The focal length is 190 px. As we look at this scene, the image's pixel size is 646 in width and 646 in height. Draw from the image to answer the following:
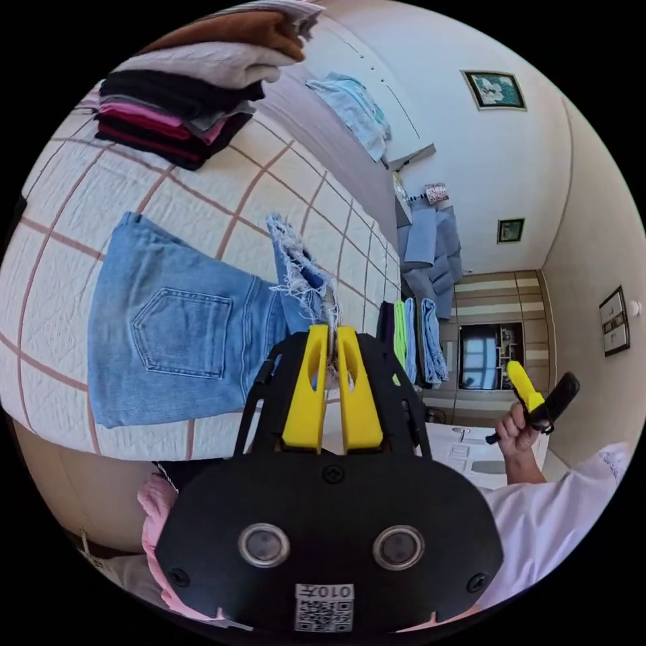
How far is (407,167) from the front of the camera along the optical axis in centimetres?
174.3

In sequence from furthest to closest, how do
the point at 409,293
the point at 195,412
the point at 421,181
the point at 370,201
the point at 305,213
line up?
the point at 409,293
the point at 421,181
the point at 370,201
the point at 305,213
the point at 195,412

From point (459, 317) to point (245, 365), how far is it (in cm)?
481.5

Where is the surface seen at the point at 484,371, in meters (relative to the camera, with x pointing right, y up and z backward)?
(3.512, -0.923, -3.223)

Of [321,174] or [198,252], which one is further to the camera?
[321,174]

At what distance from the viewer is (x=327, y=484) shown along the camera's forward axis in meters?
0.04

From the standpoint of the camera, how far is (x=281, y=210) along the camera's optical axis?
49.9 cm

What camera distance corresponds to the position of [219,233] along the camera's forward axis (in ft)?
1.17

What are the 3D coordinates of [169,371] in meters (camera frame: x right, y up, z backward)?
(-0.270, -0.073, -0.259)

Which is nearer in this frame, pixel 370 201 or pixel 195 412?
pixel 195 412

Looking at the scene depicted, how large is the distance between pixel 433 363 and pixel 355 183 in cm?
106.0

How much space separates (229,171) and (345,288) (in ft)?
1.86

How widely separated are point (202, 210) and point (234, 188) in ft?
0.40

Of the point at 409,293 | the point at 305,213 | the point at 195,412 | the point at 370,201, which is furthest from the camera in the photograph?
the point at 409,293

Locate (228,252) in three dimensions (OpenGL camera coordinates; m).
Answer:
(-0.220, 0.178, -0.378)

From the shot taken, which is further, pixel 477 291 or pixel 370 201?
pixel 477 291

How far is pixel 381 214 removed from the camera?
3.791ft

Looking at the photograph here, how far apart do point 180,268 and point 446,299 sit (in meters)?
4.49

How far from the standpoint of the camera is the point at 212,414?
0.32 m

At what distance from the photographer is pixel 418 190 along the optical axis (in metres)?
2.04

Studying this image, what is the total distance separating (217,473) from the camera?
0.04 metres

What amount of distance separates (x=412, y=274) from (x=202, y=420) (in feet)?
8.97

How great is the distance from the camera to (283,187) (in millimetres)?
502
